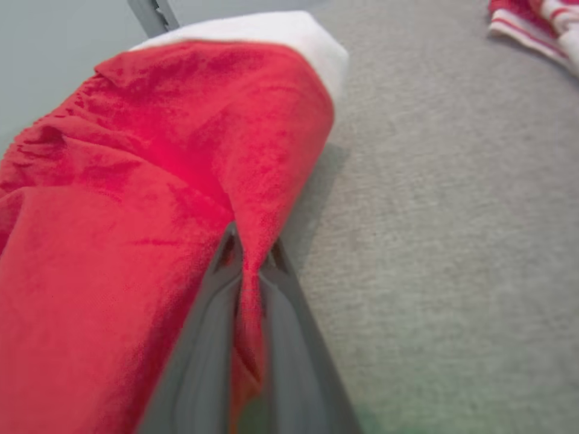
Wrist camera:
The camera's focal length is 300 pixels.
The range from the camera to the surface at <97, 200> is 11.0 cm.
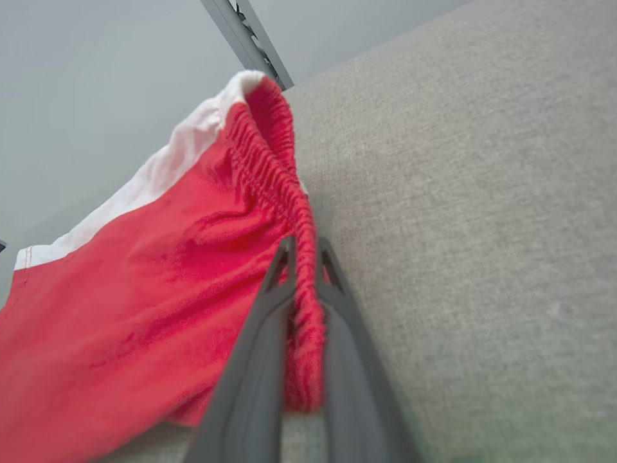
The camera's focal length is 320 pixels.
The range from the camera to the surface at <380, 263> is 12.1 cm.
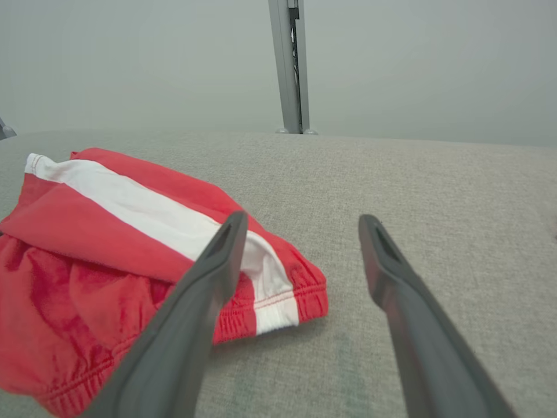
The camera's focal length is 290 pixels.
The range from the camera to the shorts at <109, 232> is 16.5 cm.
